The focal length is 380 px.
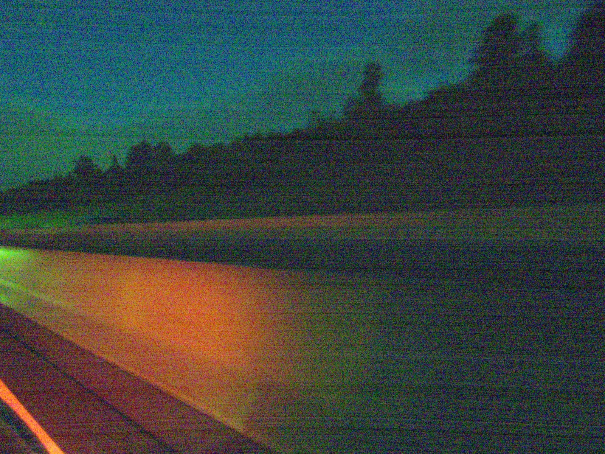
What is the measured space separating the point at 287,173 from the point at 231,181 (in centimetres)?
992

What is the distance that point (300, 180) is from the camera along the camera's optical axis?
139ft

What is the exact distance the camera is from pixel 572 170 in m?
23.1

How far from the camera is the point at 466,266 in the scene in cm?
328

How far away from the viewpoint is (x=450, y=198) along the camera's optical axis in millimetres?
26189

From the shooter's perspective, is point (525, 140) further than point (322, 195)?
No

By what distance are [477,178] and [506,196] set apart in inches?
148

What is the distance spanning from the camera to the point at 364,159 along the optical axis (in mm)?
39353

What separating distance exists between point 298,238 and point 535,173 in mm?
25055

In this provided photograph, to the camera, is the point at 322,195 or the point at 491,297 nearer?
the point at 491,297

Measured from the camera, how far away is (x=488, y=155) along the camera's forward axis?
96.0ft

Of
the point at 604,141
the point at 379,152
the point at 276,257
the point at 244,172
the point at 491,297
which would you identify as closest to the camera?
the point at 491,297

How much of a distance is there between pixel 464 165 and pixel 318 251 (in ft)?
91.9

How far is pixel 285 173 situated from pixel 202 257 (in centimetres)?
3808

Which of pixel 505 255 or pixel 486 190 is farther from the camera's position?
pixel 486 190

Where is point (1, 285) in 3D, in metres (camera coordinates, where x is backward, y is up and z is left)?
(-8.68, -1.30, 6.87)

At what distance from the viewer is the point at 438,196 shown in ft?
89.0

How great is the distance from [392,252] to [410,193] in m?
26.4

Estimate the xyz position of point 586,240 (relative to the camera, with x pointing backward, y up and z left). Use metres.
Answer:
(-2.99, -0.11, -2.26)

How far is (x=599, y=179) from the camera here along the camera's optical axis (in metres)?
21.5

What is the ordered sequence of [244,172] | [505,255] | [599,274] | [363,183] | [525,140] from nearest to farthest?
[599,274], [505,255], [525,140], [363,183], [244,172]

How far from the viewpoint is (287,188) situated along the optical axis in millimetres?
41299

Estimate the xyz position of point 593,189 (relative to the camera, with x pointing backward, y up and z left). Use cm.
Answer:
(-2081, 201, -1611)
